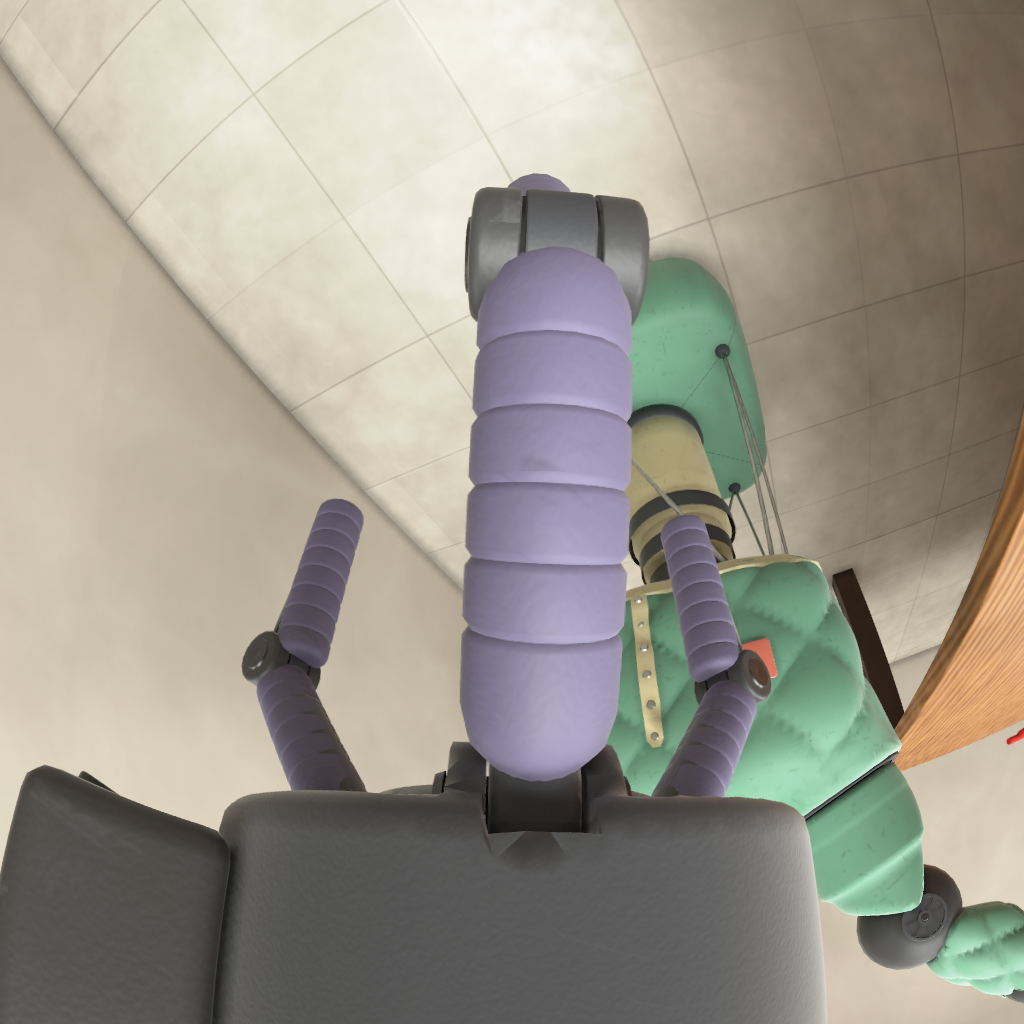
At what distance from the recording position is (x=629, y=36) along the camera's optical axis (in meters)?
0.586

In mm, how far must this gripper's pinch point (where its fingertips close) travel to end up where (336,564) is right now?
57

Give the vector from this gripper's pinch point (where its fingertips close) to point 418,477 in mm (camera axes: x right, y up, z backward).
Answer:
(-239, 70, -1194)

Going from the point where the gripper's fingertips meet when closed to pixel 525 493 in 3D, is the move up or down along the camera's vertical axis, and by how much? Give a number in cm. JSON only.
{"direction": "down", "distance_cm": 1.7}

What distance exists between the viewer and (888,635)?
2.003 m

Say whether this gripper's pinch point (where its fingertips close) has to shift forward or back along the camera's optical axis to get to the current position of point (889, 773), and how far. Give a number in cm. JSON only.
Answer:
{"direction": "forward", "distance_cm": 26.1}

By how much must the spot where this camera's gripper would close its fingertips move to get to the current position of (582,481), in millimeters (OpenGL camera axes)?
(3, -16, 91)

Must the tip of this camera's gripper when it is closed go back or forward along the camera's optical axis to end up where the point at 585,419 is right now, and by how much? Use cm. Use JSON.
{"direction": "back", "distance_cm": 9.1}

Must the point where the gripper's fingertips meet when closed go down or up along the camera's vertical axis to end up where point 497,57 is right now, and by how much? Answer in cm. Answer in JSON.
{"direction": "up", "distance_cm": 70.7}

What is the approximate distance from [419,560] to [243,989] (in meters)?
1.504

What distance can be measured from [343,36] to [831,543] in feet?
5.981

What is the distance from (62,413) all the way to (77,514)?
0.169 meters

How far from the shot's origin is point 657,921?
0.030m

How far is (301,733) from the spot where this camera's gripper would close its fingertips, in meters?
0.084

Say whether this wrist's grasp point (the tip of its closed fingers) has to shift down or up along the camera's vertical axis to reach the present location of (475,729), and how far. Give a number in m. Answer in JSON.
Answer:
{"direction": "down", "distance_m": 0.036}

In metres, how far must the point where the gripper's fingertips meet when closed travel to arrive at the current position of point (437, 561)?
1.479

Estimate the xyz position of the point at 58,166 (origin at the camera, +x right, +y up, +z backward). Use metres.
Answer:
(-0.897, 0.683, -0.606)

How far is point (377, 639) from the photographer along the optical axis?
122.1cm

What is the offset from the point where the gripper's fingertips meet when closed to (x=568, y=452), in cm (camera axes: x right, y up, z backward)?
(0.2, -1.4, 9.1)

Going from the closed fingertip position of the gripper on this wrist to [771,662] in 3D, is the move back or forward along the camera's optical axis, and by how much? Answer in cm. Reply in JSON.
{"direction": "forward", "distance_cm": 31.8}
